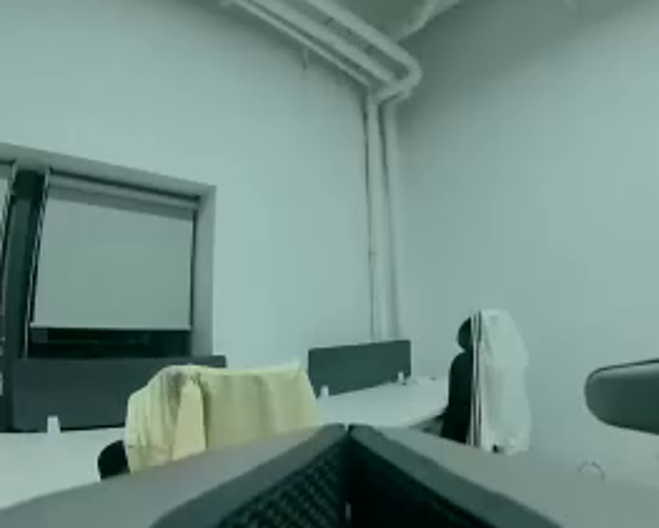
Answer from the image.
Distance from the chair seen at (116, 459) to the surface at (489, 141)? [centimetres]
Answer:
Around 236.0 cm.
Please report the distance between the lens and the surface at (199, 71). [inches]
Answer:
I'd say 67.5 in.
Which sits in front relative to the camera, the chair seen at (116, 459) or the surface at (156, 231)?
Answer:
The chair seen at (116, 459) is in front.
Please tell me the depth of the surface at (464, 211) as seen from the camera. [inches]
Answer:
The camera is 88.6 in from the surface at (464, 211).
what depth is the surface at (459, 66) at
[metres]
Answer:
2.339 m or so.
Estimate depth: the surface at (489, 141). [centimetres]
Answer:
It's about 215.7 cm away.
